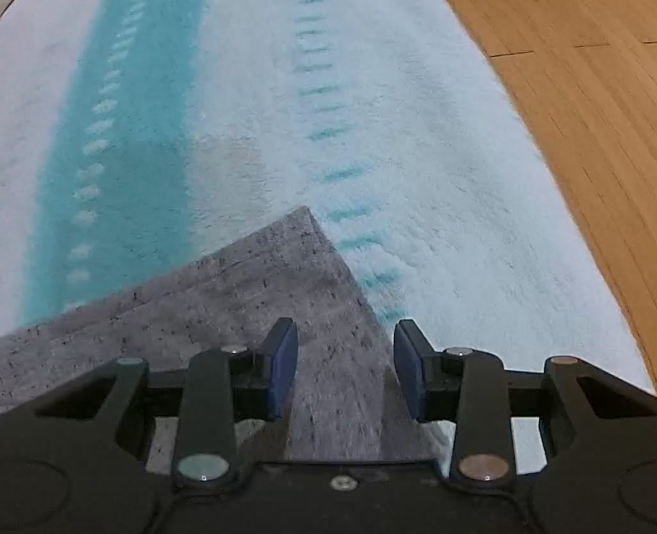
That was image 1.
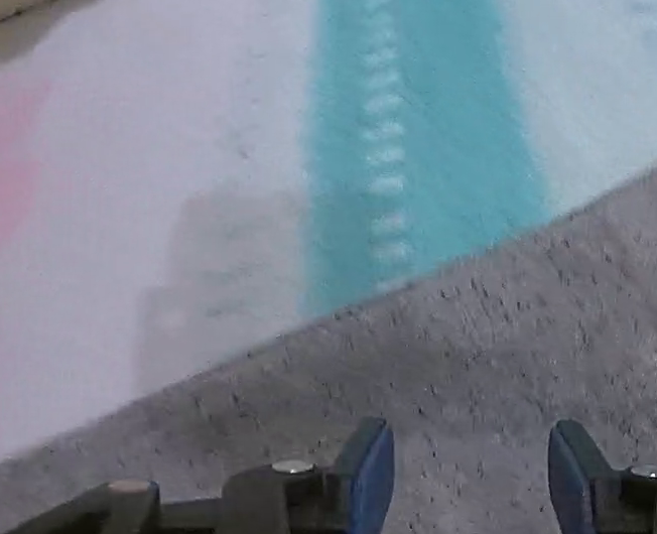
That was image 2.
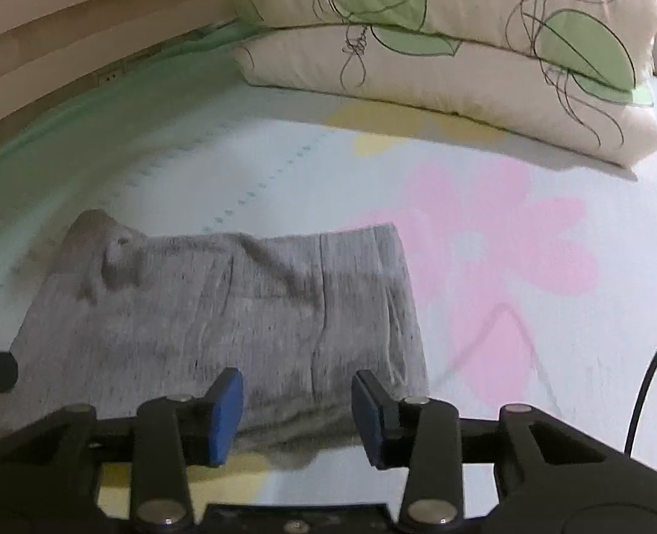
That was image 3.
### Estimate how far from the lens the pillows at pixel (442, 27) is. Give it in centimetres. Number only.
51.0

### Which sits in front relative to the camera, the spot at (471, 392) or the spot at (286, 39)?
spot at (471, 392)

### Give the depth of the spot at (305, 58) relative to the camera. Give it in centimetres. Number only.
62.0

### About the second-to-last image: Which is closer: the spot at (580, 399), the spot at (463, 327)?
spot at (580, 399)

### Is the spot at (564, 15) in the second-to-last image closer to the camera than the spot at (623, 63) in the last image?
yes

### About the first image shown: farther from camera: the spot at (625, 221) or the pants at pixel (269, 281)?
spot at (625, 221)

